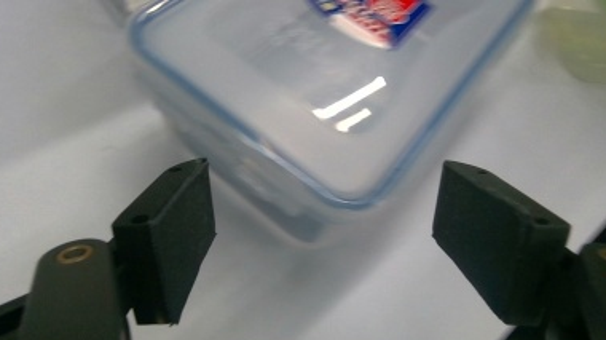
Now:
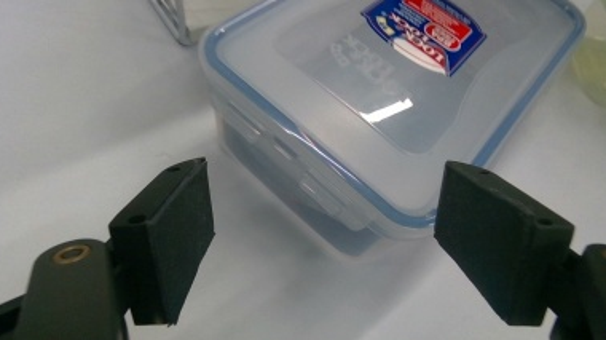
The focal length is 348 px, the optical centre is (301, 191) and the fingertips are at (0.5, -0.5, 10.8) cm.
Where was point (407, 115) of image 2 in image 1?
[346, 94]
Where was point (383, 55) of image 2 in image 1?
[320, 32]
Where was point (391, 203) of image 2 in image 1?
[327, 187]
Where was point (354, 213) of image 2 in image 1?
[290, 199]
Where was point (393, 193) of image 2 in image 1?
[329, 177]
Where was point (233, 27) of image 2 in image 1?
[158, 11]
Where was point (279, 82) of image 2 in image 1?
[210, 67]
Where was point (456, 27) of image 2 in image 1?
[403, 0]
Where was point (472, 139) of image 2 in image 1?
[417, 111]
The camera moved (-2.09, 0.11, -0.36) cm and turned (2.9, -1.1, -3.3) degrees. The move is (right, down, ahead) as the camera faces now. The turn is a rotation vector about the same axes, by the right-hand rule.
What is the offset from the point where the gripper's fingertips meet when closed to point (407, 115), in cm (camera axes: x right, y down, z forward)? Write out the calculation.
In image 1: (346, 94)
Lens distortion: small
Without the rotation = (346, 94) rotated by (-2.9, 1.1, 3.3) degrees = (357, 115)
Parallax in x = 357 - 407 = -50 px
Pixels from centre = 357 - 301 = 56 px
Depth = (focal length * move right - pixels from centre * move ahead) / parallax = (348 * (-2.09) - 56 * (-0.36)) / (-50) = (-727.32 - (-20.16)) / (-50) = -707.16 / (-50) = 14.1 cm
Right of the camera = (x - centre x) * depth / focal length = (407 - 301) * 14.1 / 348 = 4.3 cm
Down from the camera = (y - centre y) * depth / focal length = (115 - 191) * 14.1 / 348 = -3.1 cm
From the fingertips = (right, down, depth) - fingertips = (4.3, -3.1, 14.1) - (0.5, -0.5, 10.8) = (3.8, -2.6, 3.3) cm
Between the fingers? no
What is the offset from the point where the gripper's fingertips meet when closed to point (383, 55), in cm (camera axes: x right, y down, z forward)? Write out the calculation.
In image 1: (320, 32)
Lens distortion: small
Without the rotation = (320, 32) rotated by (-2.9, 1.1, 3.3) degrees = (335, 54)
Parallax in x = 335 - 383 = -48 px
Pixels from centre = 335 - 301 = 34 px
Depth = (focal length * move right - pixels from centre * move ahead) / parallax = (348 * (-2.09) - 34 * (-0.36)) / (-48) = (-727.32 - (-12.24)) / (-48) = -715.08 / (-48) = 14.9 cm
Right of the camera = (x - centre x) * depth / focal length = (383 - 301) * 14.9 / 348 = 3.5 cm
Down from the camera = (y - centre y) * depth / focal length = (55 - 191) * 14.9 / 348 = -5.8 cm
From the fingertips = (right, down, depth) - fingertips = (3.5, -5.8, 14.9) - (0.5, -0.5, 10.8) = (3.0, -5.3, 4.1) cm
Between the fingers? no
